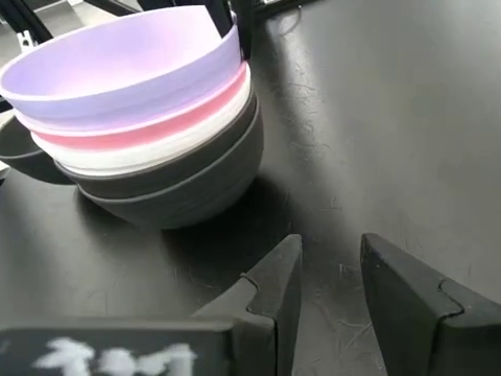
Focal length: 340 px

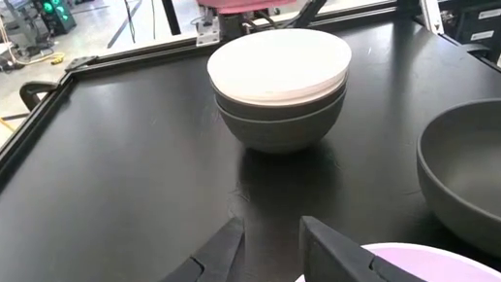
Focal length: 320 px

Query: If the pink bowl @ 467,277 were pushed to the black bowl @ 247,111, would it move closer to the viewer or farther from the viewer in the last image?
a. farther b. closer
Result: a
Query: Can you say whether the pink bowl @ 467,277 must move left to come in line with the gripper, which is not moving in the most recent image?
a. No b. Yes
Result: b
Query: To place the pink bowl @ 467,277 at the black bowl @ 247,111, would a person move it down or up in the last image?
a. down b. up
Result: b
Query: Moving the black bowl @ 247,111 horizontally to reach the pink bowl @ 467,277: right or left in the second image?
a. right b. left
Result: a
